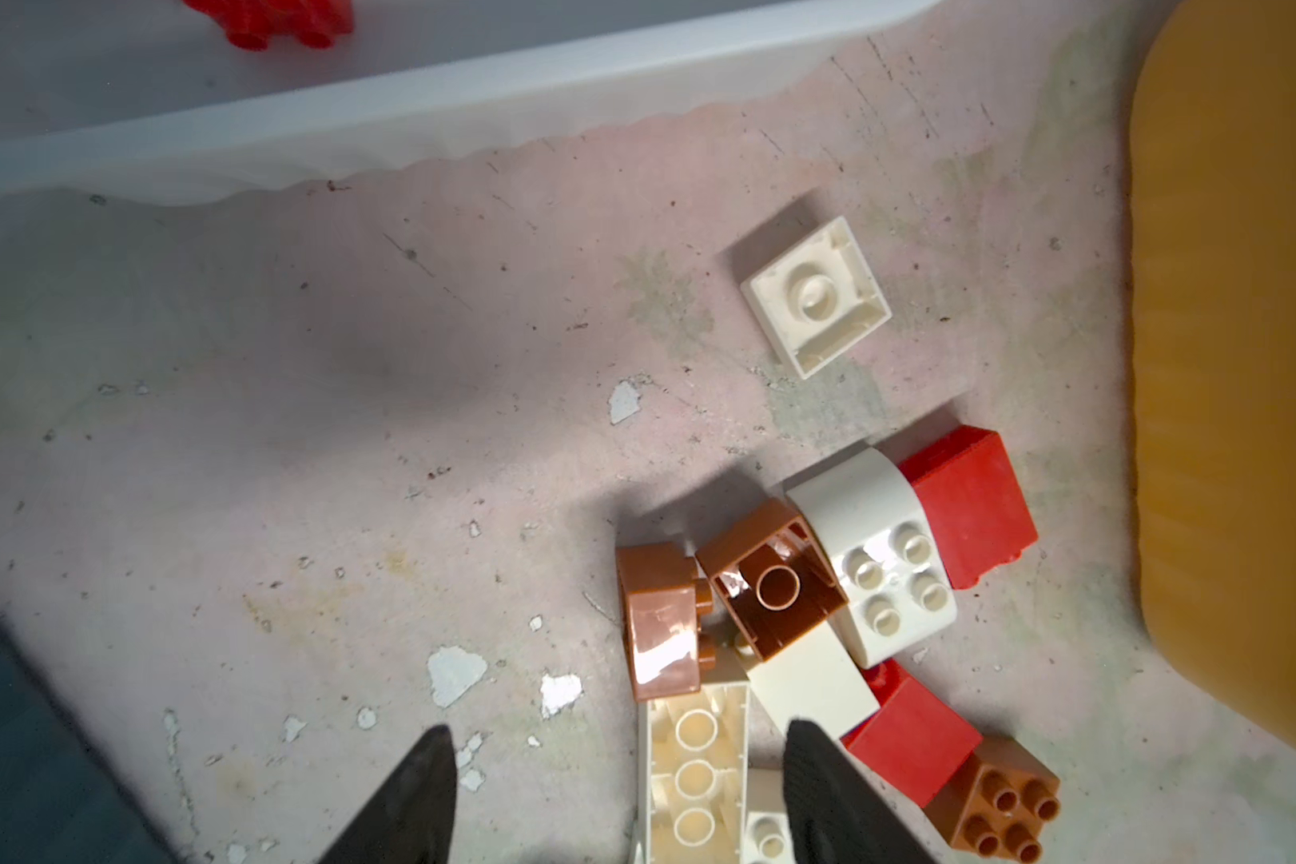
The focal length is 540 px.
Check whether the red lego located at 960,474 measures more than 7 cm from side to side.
No.
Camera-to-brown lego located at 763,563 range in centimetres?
Seen from the camera, the brown lego located at 763,563 lies at a depth of 16.2 cm.
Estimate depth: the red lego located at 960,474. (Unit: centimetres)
From the viewpoint of this photo, the red lego located at 960,474 is 16.7 cm away.
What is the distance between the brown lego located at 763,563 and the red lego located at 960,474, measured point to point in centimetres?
Between the brown lego located at 763,563 and the red lego located at 960,474, the distance is 6.8 cm.
